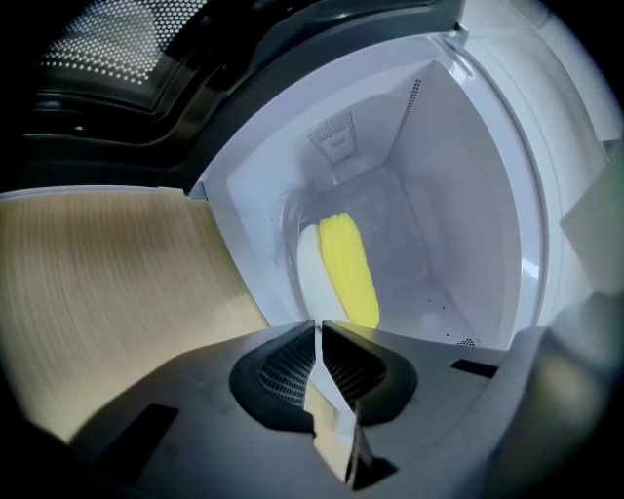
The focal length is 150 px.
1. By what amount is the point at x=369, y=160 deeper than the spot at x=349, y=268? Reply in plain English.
98 mm behind.
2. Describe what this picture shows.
A dark gripper points into an open, pale container that holds a fuzzy yellow item and a smooth white item lying side by side.
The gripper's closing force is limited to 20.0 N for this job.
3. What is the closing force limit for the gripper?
The closing force limit is 20.0 N.
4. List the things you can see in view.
A gripper, an open pale container, a black lid or door with a perforated panel, a yellow item, a white item and a wood-grain surface.
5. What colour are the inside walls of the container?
White or pale grey
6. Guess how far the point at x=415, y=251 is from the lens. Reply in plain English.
Close to 275 mm.
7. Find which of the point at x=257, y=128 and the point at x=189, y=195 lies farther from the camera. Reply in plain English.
The point at x=189, y=195 is deeper.
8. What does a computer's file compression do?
It makes files take up less storage space by encoding their data more efficiently.
